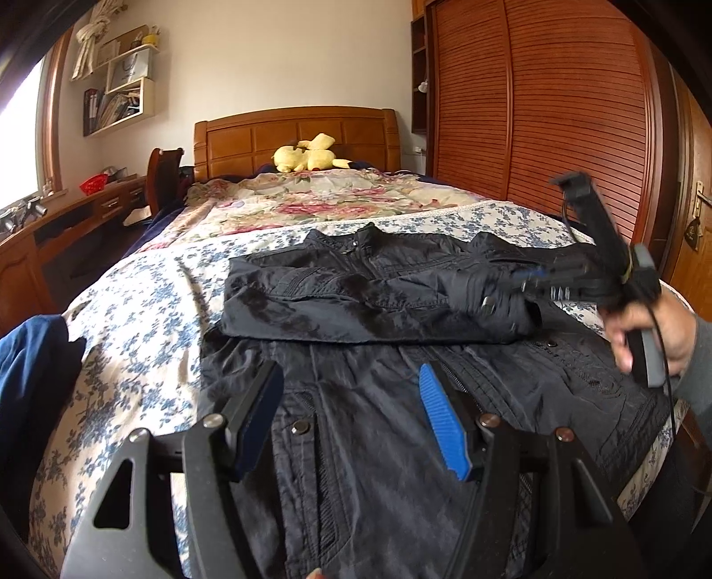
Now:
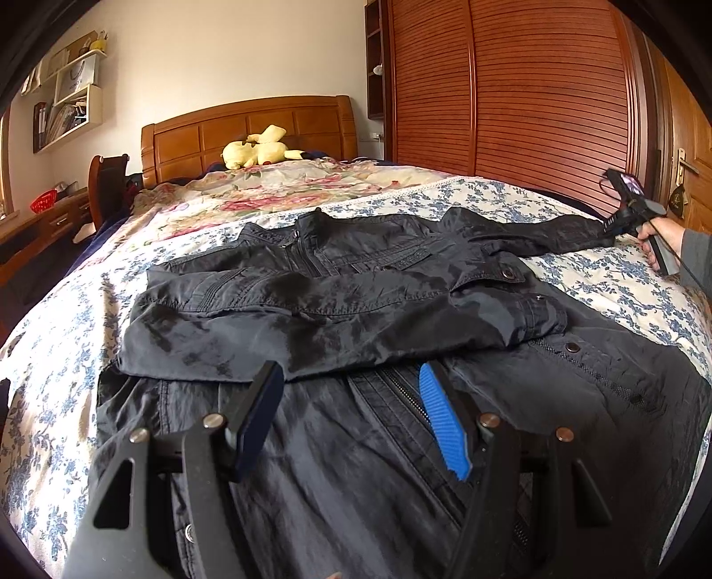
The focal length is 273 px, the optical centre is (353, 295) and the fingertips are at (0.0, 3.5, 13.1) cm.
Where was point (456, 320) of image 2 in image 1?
[472, 318]
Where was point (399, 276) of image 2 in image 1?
[435, 284]
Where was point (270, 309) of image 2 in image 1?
[344, 297]
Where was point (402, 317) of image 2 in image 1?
[436, 314]
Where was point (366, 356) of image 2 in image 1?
[412, 336]
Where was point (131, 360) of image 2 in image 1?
[235, 325]
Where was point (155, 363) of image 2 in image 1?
[257, 328]
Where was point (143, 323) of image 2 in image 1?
[241, 301]
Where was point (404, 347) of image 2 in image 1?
[437, 334]
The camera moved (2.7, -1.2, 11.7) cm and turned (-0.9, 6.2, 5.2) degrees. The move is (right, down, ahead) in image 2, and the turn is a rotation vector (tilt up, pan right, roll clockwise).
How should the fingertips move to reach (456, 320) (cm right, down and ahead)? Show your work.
Same point in image 1: (472, 318)
Lens distortion: too large to triangulate
Depth by eye ≈ 22.2 cm
Right of the camera ≈ 8.8 cm
Down from the camera ≈ 2.1 cm
Offset = (right, down, depth) - fingertips = (8.8, 2.1, 22.2) - (0.0, 3.5, 13.1) = (8.8, -1.4, 9.1) cm
Between the fingers? no
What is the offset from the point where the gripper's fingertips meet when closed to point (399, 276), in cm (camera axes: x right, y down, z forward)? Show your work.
Same point in image 1: (435, 284)
Lens distortion: small
Without the rotation = (435, 284) rotated by (0.9, -6.2, -5.2) degrees = (402, 274)
Shift in x = 402 - 399 = 3 px, too small to triangulate
Depth by eye ≈ 31.2 cm
Right of the camera = (x - centre x) × depth / focal length = (399 - 353) × 31.2 / 273 = 5.3 cm
Down from the camera = (y - centre y) × depth / focal length = (276 - 295) × 31.2 / 273 = -2.2 cm
Offset = (right, down, depth) - fingertips = (5.3, -2.2, 31.2) - (0.0, 3.5, 13.1) = (5.3, -5.7, 18.1) cm
Between the fingers? no
